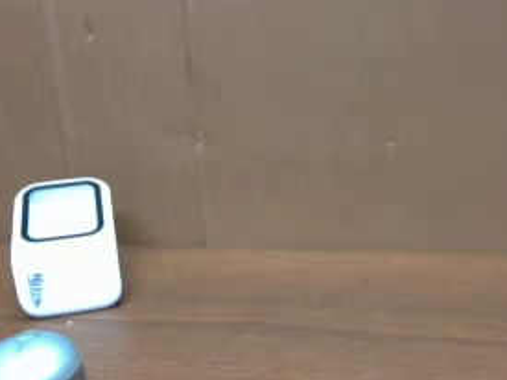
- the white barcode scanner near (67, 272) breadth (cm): 9
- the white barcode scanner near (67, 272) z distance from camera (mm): 511
